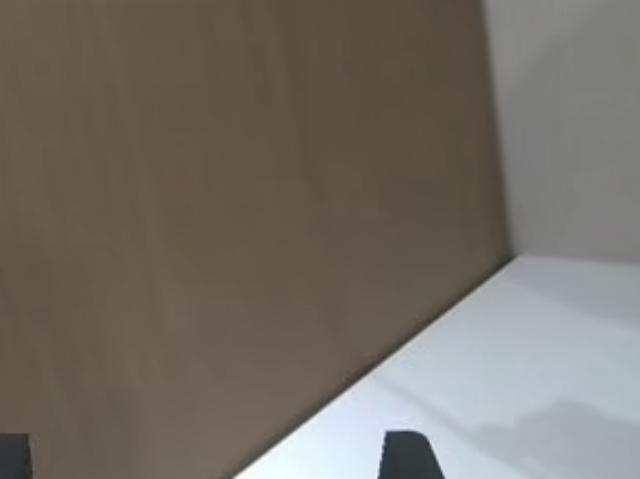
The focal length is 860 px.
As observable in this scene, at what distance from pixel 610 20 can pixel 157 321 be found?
46.5cm

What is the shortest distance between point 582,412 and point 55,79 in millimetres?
428

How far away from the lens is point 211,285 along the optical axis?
58.6 centimetres

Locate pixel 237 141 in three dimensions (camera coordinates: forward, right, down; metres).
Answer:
(0.594, -0.058, -0.067)

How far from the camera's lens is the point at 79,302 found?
0.498 metres

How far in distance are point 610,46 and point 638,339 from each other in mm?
246

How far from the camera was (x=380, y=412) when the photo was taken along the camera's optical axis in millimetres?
667

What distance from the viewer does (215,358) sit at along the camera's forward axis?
1.948 ft

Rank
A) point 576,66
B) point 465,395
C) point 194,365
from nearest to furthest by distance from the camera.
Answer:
point 194,365, point 465,395, point 576,66

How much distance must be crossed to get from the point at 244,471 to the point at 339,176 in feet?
0.788

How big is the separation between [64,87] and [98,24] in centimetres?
4.6

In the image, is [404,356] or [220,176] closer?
[220,176]

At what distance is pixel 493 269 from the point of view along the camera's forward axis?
895mm

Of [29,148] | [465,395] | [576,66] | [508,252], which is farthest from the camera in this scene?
[508,252]

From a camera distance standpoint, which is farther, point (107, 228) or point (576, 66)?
point (576, 66)

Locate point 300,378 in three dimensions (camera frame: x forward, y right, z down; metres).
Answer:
(0.671, -0.016, 0.109)

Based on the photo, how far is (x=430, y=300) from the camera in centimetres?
81.0

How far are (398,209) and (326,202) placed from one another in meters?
0.099

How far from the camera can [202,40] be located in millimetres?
561

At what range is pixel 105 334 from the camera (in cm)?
51.5

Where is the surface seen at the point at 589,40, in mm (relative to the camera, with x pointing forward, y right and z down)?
(778, 224, -168)

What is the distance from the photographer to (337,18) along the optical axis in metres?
0.667

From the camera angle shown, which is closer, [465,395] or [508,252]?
[465,395]
